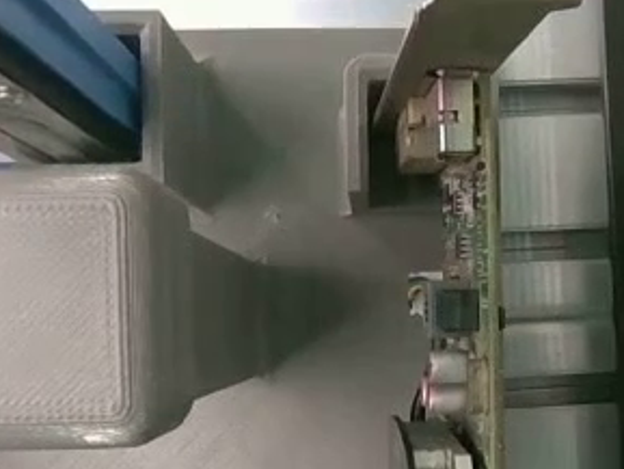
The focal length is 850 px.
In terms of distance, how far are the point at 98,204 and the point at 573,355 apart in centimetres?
16.8

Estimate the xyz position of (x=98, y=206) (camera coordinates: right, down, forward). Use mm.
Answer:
(-21, -2, 89)

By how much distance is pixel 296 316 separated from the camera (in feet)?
0.75

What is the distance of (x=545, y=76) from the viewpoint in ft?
0.76

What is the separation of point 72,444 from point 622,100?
0.17 meters

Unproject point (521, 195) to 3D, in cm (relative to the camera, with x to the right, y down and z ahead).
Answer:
(5.7, -1.1, 23.1)

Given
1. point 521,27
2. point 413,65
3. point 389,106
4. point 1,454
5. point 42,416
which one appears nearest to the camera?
point 42,416

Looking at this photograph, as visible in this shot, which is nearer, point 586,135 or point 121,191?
point 121,191

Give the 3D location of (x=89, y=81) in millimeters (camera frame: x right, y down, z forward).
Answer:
(-41, -28, 169)

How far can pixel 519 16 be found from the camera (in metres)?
0.12

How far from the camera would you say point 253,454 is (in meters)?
0.23

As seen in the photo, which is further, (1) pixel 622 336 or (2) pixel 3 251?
(1) pixel 622 336

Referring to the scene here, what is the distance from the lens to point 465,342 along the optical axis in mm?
156

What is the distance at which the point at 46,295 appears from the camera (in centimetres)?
8.8

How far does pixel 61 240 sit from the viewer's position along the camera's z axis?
0.09 m

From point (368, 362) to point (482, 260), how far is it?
0.08 meters

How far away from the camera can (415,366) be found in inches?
8.82

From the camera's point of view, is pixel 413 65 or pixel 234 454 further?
pixel 234 454

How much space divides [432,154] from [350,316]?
0.246 feet

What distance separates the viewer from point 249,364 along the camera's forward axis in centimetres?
20.4

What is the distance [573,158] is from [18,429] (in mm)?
179

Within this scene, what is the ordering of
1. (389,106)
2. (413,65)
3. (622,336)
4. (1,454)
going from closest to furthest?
(413,65), (389,106), (622,336), (1,454)
